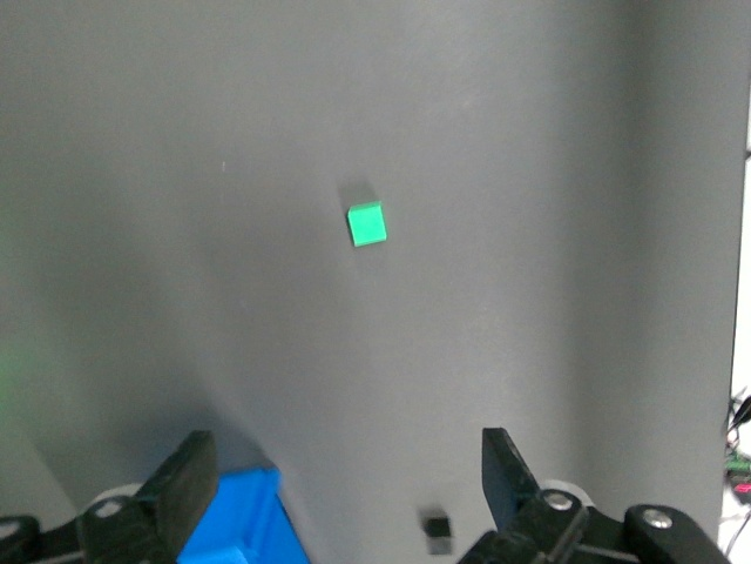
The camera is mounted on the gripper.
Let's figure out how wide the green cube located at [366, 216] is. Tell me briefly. Width-wise, the green cube located at [366, 216] comes in at 3.6 cm.
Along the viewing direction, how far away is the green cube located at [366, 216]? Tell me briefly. The green cube located at [366, 216] lies at roughly 48.0 cm from the camera.
